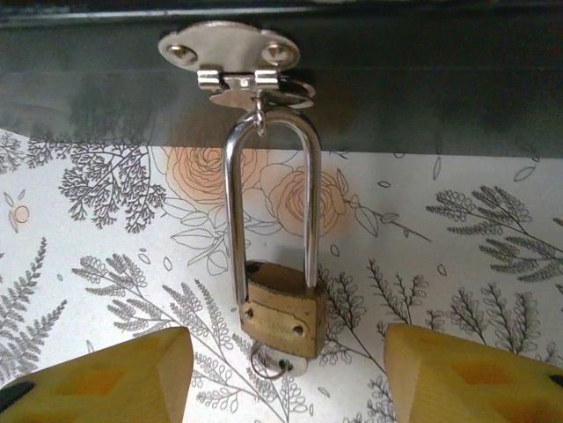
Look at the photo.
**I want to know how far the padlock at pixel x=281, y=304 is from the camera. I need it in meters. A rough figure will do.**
0.11 metres.

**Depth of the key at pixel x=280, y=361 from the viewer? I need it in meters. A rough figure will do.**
0.13 metres.

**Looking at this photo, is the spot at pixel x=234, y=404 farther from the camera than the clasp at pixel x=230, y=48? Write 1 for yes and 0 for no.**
1

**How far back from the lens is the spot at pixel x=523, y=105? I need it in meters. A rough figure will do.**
0.08 metres.

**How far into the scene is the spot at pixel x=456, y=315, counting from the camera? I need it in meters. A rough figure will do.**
0.12 metres.

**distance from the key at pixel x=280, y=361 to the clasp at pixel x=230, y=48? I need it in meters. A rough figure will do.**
0.11 metres.

